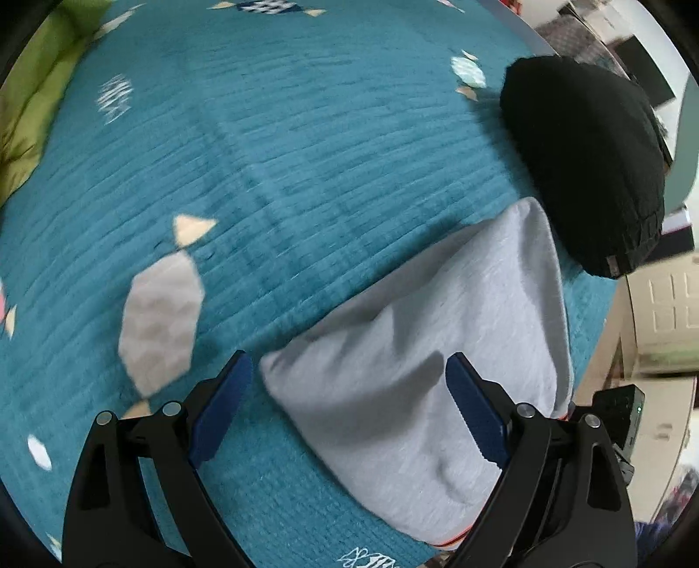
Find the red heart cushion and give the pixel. No red heart cushion visible
I'd like the distance from the camera to the surface at (223, 244). A rough figure will do. Say it as you would aloud. Sixteen centimetres
In this picture, how far from the camera is the surface at (285, 503)? A rough figure will do. Say it as you would aloud. Fifteen centimetres
Find the teal quilted bedspread and give the pixel. (306, 153)
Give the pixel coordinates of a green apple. Can't see any green apple
